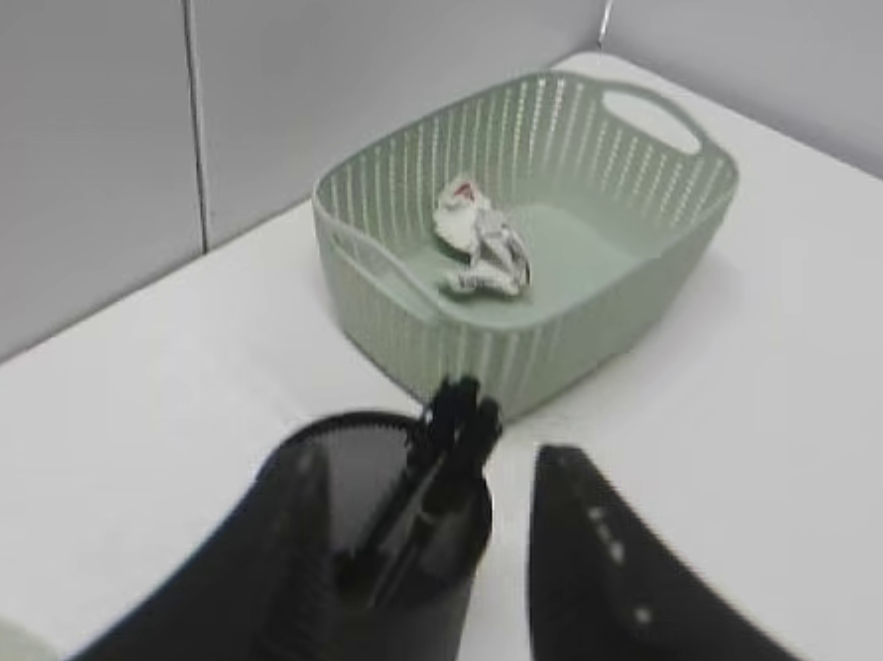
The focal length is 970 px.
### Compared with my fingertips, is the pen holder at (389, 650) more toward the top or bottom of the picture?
bottom

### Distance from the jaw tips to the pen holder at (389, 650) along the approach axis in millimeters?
144 millimeters

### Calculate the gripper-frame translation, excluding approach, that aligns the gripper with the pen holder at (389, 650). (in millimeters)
9 millimeters to the left / 151 millimeters down

